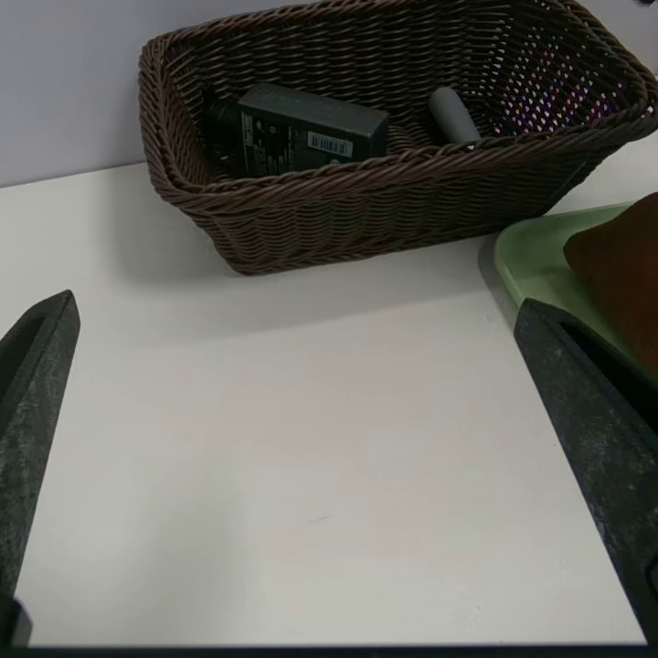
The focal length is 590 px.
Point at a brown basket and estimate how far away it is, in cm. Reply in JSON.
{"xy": [397, 196], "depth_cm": 34.4}
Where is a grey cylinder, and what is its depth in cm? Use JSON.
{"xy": [451, 113], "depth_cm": 44.1}
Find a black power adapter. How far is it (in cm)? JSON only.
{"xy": [305, 129], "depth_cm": 38.7}
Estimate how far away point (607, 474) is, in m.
0.090
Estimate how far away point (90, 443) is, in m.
0.342
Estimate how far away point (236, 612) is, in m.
0.276
